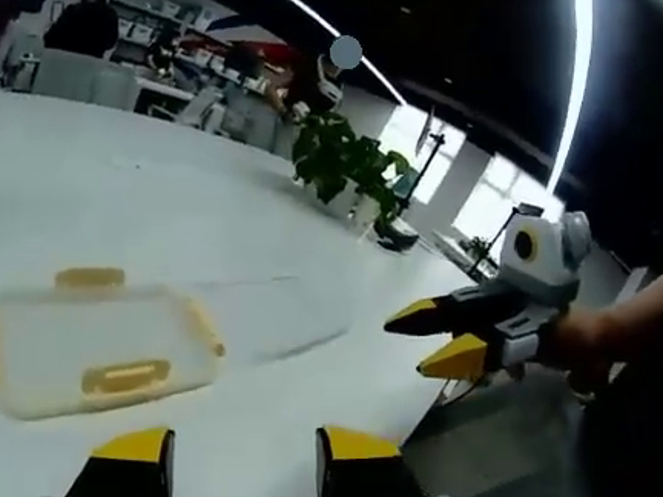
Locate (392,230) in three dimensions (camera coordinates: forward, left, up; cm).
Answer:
(112.0, -21.2, 6.2)

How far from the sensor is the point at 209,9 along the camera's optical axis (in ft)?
13.819

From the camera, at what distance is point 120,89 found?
1.097m

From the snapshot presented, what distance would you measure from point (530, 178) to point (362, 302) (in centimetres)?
600.9

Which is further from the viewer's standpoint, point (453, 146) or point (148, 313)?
point (453, 146)

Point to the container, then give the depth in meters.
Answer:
(86, 352), 0.168 meters

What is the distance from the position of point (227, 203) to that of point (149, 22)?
17.239ft

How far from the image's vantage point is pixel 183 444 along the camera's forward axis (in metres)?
0.161

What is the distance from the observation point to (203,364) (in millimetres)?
230

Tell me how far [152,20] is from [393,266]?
5.390 metres

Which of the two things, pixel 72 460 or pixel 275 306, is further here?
pixel 275 306

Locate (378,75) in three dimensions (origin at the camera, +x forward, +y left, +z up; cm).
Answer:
(547.8, -101.8, 321.3)

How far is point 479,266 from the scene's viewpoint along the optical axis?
10.901 ft

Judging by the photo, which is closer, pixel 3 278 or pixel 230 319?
pixel 3 278

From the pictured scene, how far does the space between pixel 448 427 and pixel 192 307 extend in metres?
0.339

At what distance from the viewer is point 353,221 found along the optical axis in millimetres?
961

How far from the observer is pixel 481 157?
5420 millimetres

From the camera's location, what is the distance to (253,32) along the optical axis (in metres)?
4.874
